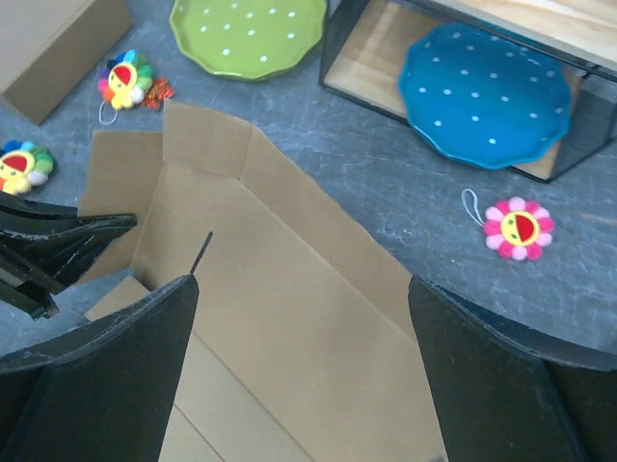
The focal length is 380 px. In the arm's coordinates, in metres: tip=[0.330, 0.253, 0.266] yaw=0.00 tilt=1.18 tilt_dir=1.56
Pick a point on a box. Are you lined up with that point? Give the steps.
Box: pixel (54, 40)
Going straight down, the gripper lands at: (298, 318)
Offset right in the image ≈ -0.269 m
Offset up in the image ≈ 0.301 m
Image right, in the arm's axes = (cos(yaw), sin(yaw)) = (cos(0.00), sin(0.00)) = (1.000, 0.000)
Image up, in the arm's axes = (-sin(yaw), cos(yaw)) = (0.000, 1.000)
Move = offset right · image right + offset up · image up = -0.269 · (1.000, 0.000) + 0.301 · (0.000, 1.000) = (-0.269, 0.301) m
Goal = tip + move = (0.330, 0.253) + (-0.269, 0.301) = (0.061, 0.554) m
Distance to move = √((-0.269)² + 0.301²) = 0.404 m
Lined up (within 0.02 m)? 0.404 ≥ 0.02, so no
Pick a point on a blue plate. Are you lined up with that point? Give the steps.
Blue plate: pixel (489, 100)
Going straight down, the gripper lands at: (298, 318)
Offset right in the image ≈ 0.223 m
Offset up in the image ≈ 0.256 m
Image right, in the arm's axes = (cos(yaw), sin(yaw)) = (cos(0.00), sin(0.00)) = (1.000, 0.000)
Image up, in the arm's axes = (-sin(yaw), cos(yaw)) = (0.000, 1.000)
Move = offset right · image right + offset up · image up = 0.223 · (1.000, 0.000) + 0.256 · (0.000, 1.000) = (0.223, 0.256) m
Goal = tip + move = (0.330, 0.253) + (0.223, 0.256) = (0.553, 0.509) m
Distance to move = √(0.223² + 0.256²) = 0.340 m
Lined up (within 0.02 m)? 0.340 ≥ 0.02, so no
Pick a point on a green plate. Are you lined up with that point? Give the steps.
Green plate: pixel (238, 38)
Going straight down, the gripper lands at: (298, 318)
Offset right in the image ≈ -0.077 m
Offset up in the image ≈ 0.356 m
Image right, in the arm's axes = (cos(yaw), sin(yaw)) = (cos(0.00), sin(0.00)) = (1.000, 0.000)
Image up, in the arm's axes = (-sin(yaw), cos(yaw)) = (0.000, 1.000)
Move = offset right · image right + offset up · image up = -0.077 · (1.000, 0.000) + 0.356 · (0.000, 1.000) = (-0.077, 0.356) m
Goal = tip + move = (0.330, 0.253) + (-0.077, 0.356) = (0.253, 0.609) m
Distance to move = √((-0.077)² + 0.356²) = 0.364 m
Lined up (within 0.02 m)? 0.364 ≥ 0.02, so no
